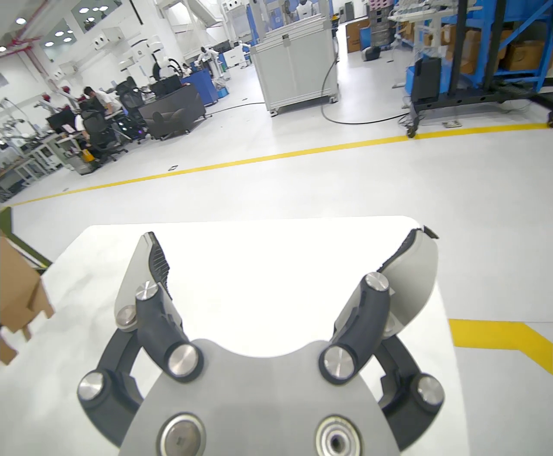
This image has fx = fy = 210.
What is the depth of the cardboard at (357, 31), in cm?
434.0
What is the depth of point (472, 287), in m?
0.77
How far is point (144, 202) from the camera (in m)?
2.12
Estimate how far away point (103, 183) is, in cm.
287.2
